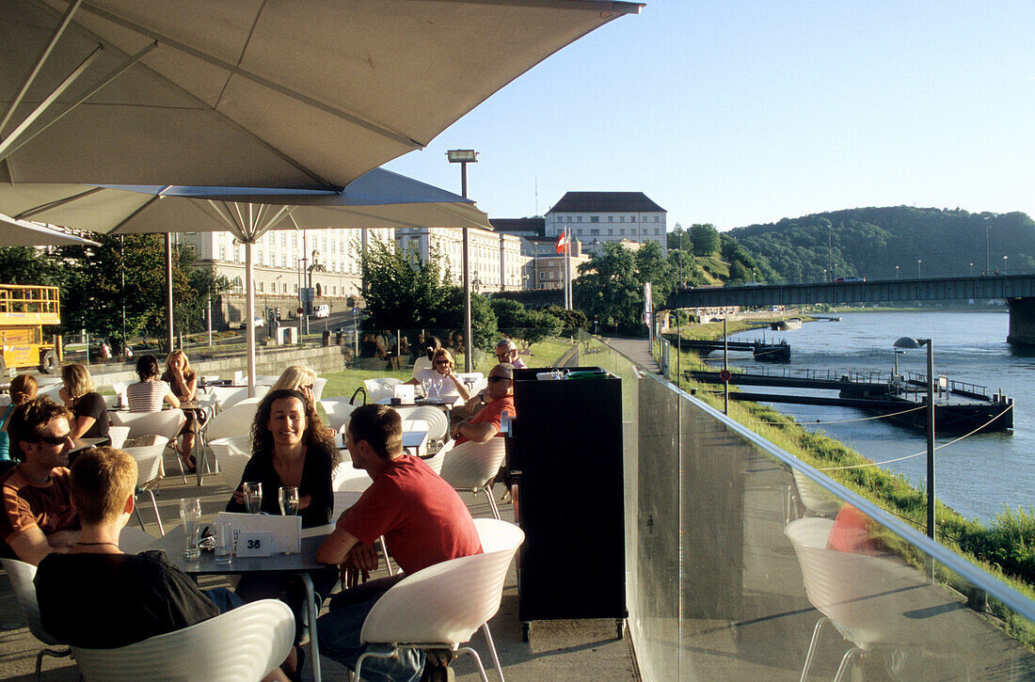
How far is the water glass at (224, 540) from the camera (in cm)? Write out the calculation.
Edge pixels: (223, 517), (223, 563)
Physical size ≈ 18.5 cm
Apparent size = 563 - 517 = 46 px
Focal length ≈ 830 px
Distance = focal length · physical size / apparent size = 830 · 18.5 / 46 = 333.8 cm
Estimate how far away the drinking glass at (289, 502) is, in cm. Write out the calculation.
Edge pixels: (288, 486), (288, 515)
Physical size ≈ 12.8 cm
Apparent size = 515 - 486 = 29 px
Distance = focal length · physical size / apparent size = 830 · 12.8 / 29 = 366.3 cm
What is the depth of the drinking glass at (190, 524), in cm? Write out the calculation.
Edge pixels: (190, 497), (190, 559)
Physical size ≈ 25.4 cm
Apparent size = 559 - 497 = 62 px
Distance = focal length · physical size / apparent size = 830 · 25.4 / 62 = 340.0 cm
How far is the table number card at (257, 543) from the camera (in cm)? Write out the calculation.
Edge pixels: (236, 545), (273, 545)
Physical size ≈ 14.9 cm
Apparent size = 273 - 236 = 37 px
Distance = focal length · physical size / apparent size = 830 · 14.9 / 37 = 334.2 cm
